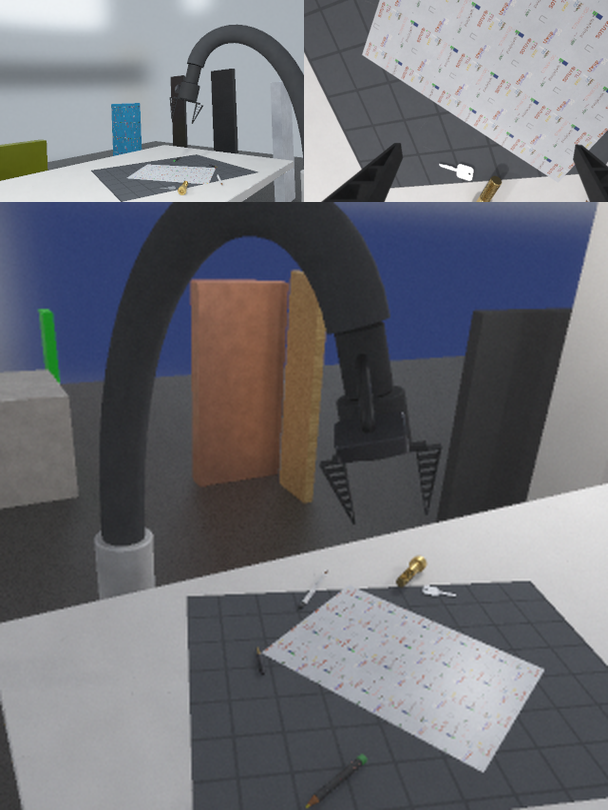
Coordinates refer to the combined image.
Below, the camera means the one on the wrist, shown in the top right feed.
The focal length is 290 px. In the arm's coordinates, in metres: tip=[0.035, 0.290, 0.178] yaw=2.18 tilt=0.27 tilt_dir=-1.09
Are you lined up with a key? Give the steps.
Key: at (461, 171)
Where the gripper would land: (538, 55)
Offset right in the picture ~ -0.090 m
Offset up in the picture ~ -0.166 m
Picture right, in the arm's axes = (cos(yaw), sin(yaw)) = (cos(2.18), sin(2.18)) = (-0.572, 0.820)
Picture up, in the arm's axes = (-sin(yaw), cos(yaw)) = (-0.820, -0.572)
Move = offset right * picture right + offset up * picture up = -0.090 * (-0.572, 0.820) + (-0.166) * (-0.820, -0.572) = (0.188, 0.021) m
Goal = tip + move = (0.035, 0.290) + (0.188, 0.021) = (0.223, 0.311) m
Length of the move = sqrt(0.188**2 + 0.021**2) = 0.189 m
Lined up (within 0.02 m)? 0.189 >= 0.02, so no
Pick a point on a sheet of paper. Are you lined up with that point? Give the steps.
Sheet of paper: at (513, 35)
Where the gripper would land: (538, 55)
Offset right in the picture ~ -0.028 m
Offset up in the picture ~ 0.019 m
Picture right, in the arm's axes = (cos(yaw), sin(yaw)) = (cos(2.18), sin(2.18)) = (-0.572, 0.820)
Picture up, in the arm's axes = (-sin(yaw), cos(yaw)) = (-0.820, -0.572)
Move = offset right * picture right + offset up * picture up = -0.028 * (-0.572, 0.820) + 0.019 * (-0.820, -0.572) = (0.000, -0.034) m
Goal = tip + move = (0.035, 0.290) + (0.000, -0.034) = (0.035, 0.256) m
Length of the move = sqrt(0.000**2 + (-0.034)**2) = 0.034 m
Lined up (within 0.02 m)? 0.034 >= 0.02, so no
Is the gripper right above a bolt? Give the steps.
Bolt: at (483, 200)
Where the gripper would land: (538, 55)
Offset right in the picture ~ -0.055 m
Offset up in the picture ~ -0.196 m
Picture right, in the arm's axes = (cos(yaw), sin(yaw)) = (cos(2.18), sin(2.18)) = (-0.572, 0.820)
Picture up, in the arm's axes = (-sin(yaw), cos(yaw)) = (-0.820, -0.572)
Move = offset right * picture right + offset up * picture up = -0.055 * (-0.572, 0.820) + (-0.196) * (-0.820, -0.572) = (0.192, 0.067) m
Goal = tip + move = (0.035, 0.290) + (0.192, 0.067) = (0.227, 0.357) m
Length of the move = sqrt(0.192**2 + 0.067**2) = 0.203 m
Lined up (within 0.02 m)? 0.203 >= 0.02, so no
